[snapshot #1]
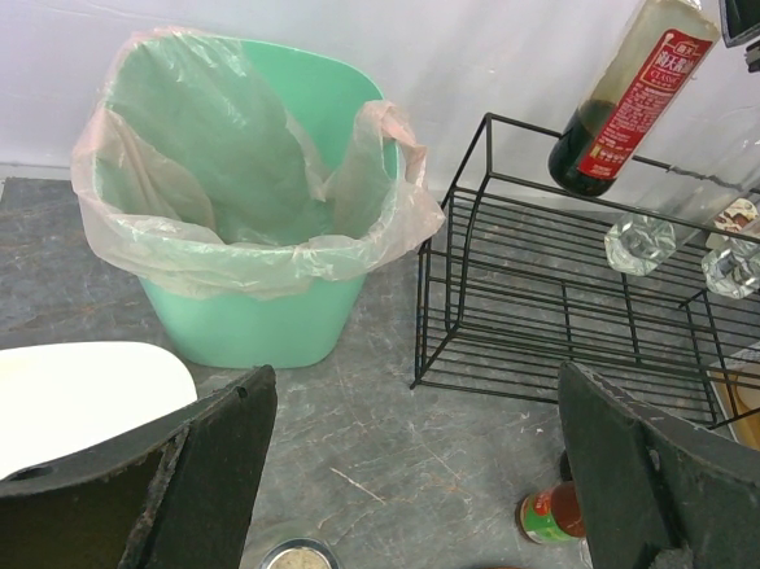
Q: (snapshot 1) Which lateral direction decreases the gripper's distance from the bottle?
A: right
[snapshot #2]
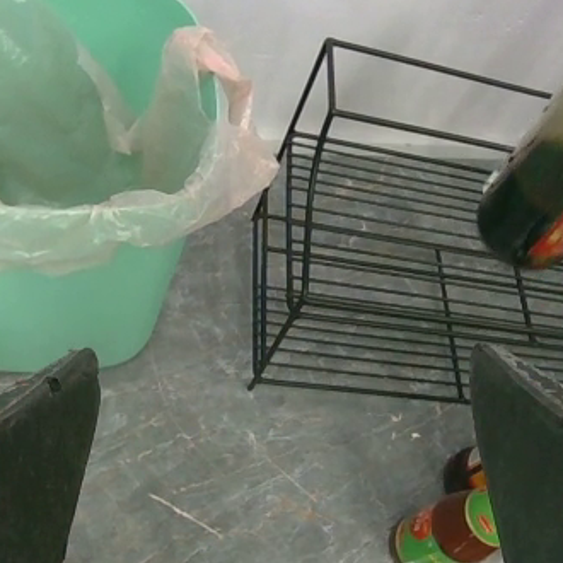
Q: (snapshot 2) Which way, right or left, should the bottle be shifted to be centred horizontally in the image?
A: left
